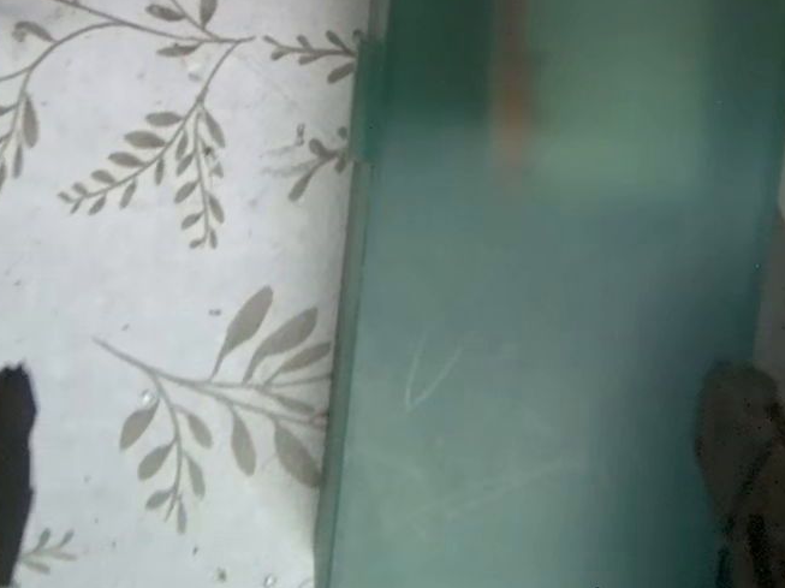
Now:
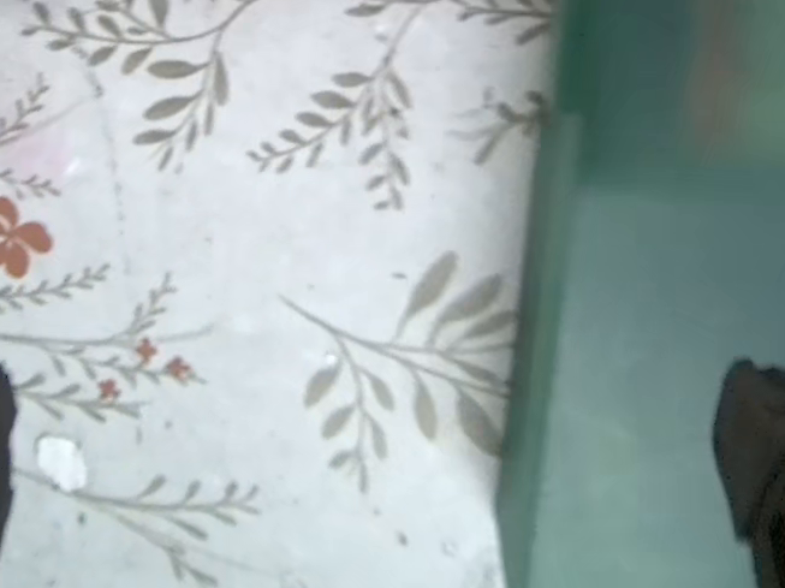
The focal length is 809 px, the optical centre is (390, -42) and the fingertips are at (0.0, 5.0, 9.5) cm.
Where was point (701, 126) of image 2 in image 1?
[502, 163]
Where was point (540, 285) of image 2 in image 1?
[346, 320]
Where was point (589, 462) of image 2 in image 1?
[383, 499]
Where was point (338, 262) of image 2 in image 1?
[153, 301]
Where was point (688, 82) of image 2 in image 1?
[490, 121]
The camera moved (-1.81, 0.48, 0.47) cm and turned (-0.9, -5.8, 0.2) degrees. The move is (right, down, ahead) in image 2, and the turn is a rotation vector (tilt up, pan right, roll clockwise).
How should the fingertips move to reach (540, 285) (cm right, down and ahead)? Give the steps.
Match in image 1: (346, 320)
Lens distortion: small
Without the rotation = (346, 320) rotated by (0.9, 5.8, -0.2) degrees = (429, 305)
Parallax in x = 429 - 540 = -111 px
Pixels from centre = 429 - 390 = 39 px
Depth = (focal length * move right - pixels from centre * move ahead) / parallax = (809 * (-1.81) - 39 * 0.47) / (-111) = (-1464.29 - 18.33) / (-111) = -1482.62 / (-111) = 13.4 cm
Right of the camera ≈ 2.5 cm
Down from the camera ≈ 5.1 cm
Offset = (right, down, depth) - fingertips = (2.5, 5.1, 13.4) - (0.0, 5.0, 9.5) = (2.5, 0.1, 3.9) cm
Would the fingertips close on that exact spot? no
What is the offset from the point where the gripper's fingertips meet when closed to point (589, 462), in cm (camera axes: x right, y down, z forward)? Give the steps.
Match in image 1: (383, 499)
Lens distortion: small
Without the rotation = (383, 499) rotated by (0.9, 5.8, -0.2) degrees = (467, 483)
Parallax in x = 467 - 589 = -122 px
Pixels from centre = 467 - 390 = 77 px
Depth = (focal length * move right - pixels from centre * move ahead) / parallax = (809 * (-1.81) - 77 * 0.47) / (-122) = (-1464.29 - 36.19) / (-122) = -1500.48 / (-122) = 12.3 cm
Right of the camera ≈ 3.1 cm
Down from the camera ≈ 7.2 cm
Offset = (right, down, depth) - fingertips = (3.1, 7.2, 12.3) - (0.0, 5.0, 9.5) = (3.1, 2.2, 2.8) cm
Would the fingertips close on that exact spot? no
